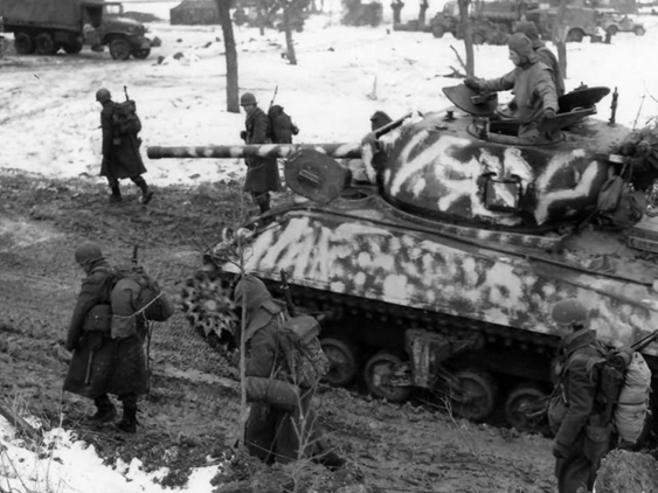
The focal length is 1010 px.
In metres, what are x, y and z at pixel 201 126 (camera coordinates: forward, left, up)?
(16.57, 2.08, 1.96)

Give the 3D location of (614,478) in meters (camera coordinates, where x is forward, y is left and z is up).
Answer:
(5.19, -1.48, -1.20)

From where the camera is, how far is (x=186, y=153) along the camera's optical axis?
10.6 meters

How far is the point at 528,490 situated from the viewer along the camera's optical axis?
7114 millimetres

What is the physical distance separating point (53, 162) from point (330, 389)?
8.07 meters

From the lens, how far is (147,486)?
6272 mm

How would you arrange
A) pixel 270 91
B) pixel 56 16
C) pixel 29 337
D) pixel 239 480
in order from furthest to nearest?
1. pixel 56 16
2. pixel 270 91
3. pixel 29 337
4. pixel 239 480

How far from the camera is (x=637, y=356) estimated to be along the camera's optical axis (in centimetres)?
615

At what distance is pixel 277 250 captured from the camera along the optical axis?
8875mm

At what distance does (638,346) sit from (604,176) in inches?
76.2

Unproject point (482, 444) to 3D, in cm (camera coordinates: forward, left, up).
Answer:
(810, -124, -160)

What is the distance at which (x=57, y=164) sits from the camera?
15337 mm

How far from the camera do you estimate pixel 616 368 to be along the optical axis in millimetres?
6060

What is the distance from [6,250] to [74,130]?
4.80 m

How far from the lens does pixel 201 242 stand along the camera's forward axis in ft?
40.9

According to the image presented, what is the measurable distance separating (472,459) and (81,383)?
2.99 meters

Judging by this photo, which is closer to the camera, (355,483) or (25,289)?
(355,483)

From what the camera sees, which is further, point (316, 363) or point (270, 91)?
point (270, 91)

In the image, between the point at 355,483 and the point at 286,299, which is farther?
the point at 286,299

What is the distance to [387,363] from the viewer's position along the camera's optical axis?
882 centimetres

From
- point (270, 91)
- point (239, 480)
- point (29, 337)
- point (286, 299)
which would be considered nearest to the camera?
point (239, 480)

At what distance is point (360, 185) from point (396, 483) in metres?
3.47

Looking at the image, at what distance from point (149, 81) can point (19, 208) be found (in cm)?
816
